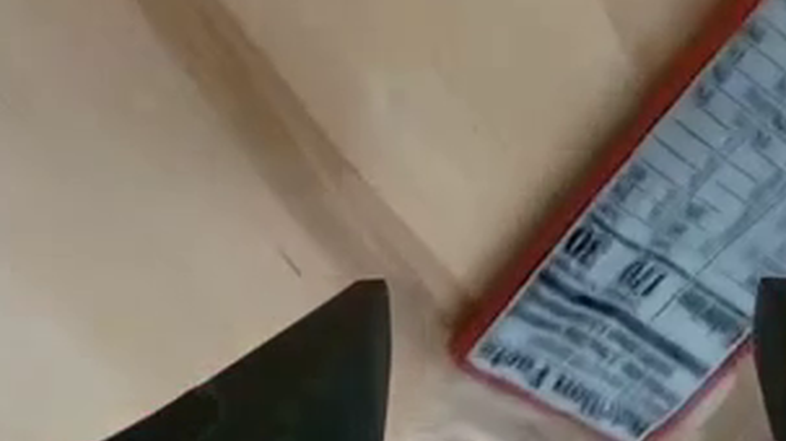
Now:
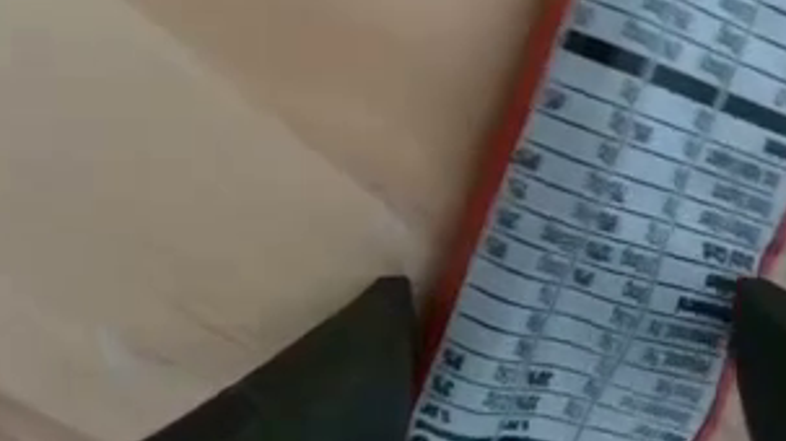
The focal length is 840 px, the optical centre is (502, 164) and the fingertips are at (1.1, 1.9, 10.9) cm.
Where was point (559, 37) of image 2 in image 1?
out of view
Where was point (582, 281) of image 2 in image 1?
[760, 142]
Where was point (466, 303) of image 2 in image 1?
[663, 130]
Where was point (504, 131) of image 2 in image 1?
[747, 2]
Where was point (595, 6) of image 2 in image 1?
out of view
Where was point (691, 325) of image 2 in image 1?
out of view
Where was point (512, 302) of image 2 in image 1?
[702, 140]
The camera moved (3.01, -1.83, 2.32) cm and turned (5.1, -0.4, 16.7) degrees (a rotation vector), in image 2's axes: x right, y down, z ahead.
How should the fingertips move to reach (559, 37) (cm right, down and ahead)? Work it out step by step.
In image 1: out of view, so can't triangulate
Estimated depth ≈ 9.9 cm
Right of the camera = (x − centre x) × depth ÷ focal length = (559 − 502) × 9.9 ÷ 840 = 0.7 cm
Down from the camera = (y − centre y) × depth ÷ focal length = (37 − 164) × 9.9 ÷ 840 = -1.5 cm
From the fingertips = (right, down, depth) − fingertips = (0.7, -1.5, 9.9) − (1.1, 1.9, 10.9) = (-0.4, -3.4, -1.0) cm
Between the fingers? no
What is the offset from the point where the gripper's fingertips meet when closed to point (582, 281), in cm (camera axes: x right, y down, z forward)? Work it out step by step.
In image 1: (760, 142)
Lens distortion: small
With the camera's turn undone = (760, 142) rotated by (-5.1, 0.4, -16.7) degrees = (759, 142)
Shift in x = 759 − 582 = 177 px
Pixels from centre = 759 − 502 = 257 px
Depth = (focal length × move right − pixels from centre × move ahead) ÷ shift = (840 × 3.01 − 257 × 2.32) ÷ 177 = (2528.4 − 596.24) ÷ 177 = 1932.16 ÷ 177 = 10.9 cm
Right of the camera = (x − centre x) × depth ÷ focal length = (582 − 502) × 10.9 ÷ 840 = 1.0 cm
Down from the camera = (y − centre y) × depth ÷ focal length = (281 − 164) × 10.9 ÷ 840 = 1.5 cm
From the fingertips = (right, down, depth) − fingertips = (1.0, 1.5, 10.9) − (1.1, 1.9, 10.9) = (-0.1, -0.4, 0.0) cm
Between the fingers? yes
